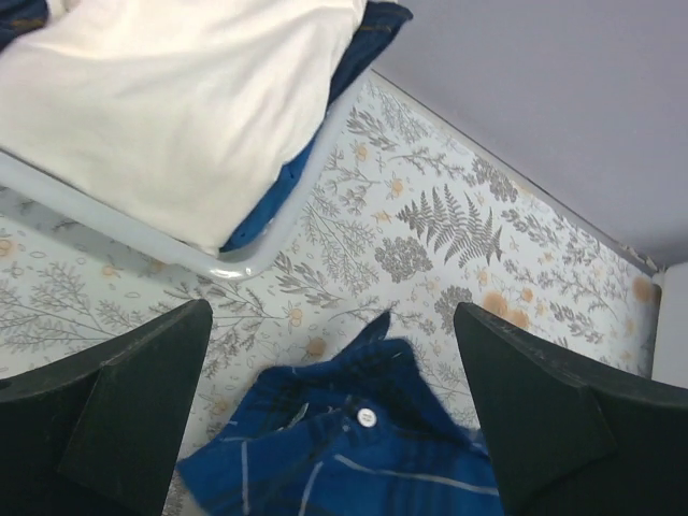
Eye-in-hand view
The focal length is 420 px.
**What is the distance between the camera and the cloth @ [156, 108] in mm? Digits only.**
294

**Is the cloth @ [156, 108] sitting left or right of the fingertips?**
left

**On which side, left or right, of the fingers is the white basket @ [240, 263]?**
left

